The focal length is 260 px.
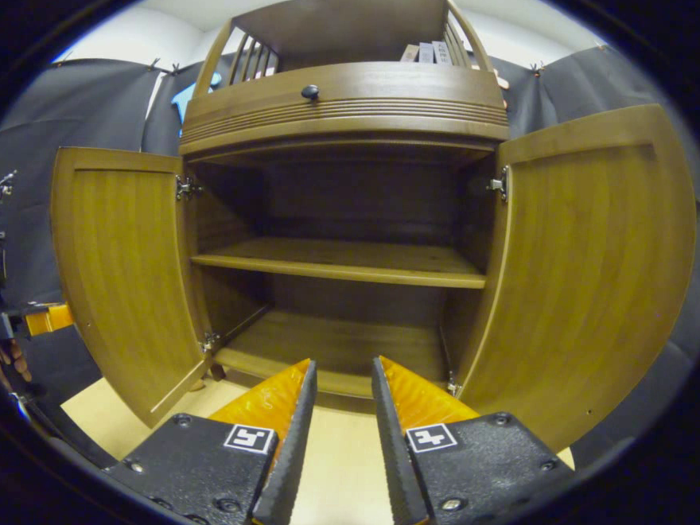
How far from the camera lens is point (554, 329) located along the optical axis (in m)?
0.17

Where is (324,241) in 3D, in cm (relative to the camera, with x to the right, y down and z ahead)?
(-5.8, -5.6, 58.6)

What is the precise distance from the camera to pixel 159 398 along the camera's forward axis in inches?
12.99

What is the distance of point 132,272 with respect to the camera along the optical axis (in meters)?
0.30

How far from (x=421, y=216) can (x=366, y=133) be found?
0.33 meters

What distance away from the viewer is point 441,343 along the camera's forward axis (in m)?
0.59

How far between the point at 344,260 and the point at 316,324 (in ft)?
1.14

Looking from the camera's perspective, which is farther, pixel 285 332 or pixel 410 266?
pixel 285 332

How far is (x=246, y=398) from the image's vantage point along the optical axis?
0.10 metres

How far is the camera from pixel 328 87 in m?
0.28

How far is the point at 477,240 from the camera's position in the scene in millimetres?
393

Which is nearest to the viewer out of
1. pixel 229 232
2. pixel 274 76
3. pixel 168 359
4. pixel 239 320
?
pixel 274 76

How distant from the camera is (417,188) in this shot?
561 millimetres

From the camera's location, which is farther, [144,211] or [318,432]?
[318,432]

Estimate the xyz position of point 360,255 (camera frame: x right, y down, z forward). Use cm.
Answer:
(2.0, -1.4, 46.2)

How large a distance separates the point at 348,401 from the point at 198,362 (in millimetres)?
365

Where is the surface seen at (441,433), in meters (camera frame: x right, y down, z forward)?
(0.032, 0.066, 0.064)

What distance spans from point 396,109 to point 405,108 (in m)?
0.01

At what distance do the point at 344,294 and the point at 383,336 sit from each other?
17.1 cm

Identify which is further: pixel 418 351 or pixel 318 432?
pixel 418 351

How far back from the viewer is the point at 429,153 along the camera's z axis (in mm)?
368

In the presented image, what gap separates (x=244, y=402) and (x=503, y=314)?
30.7 cm

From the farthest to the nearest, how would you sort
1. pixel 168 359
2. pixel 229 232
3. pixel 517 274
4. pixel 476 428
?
pixel 229 232 → pixel 168 359 → pixel 517 274 → pixel 476 428
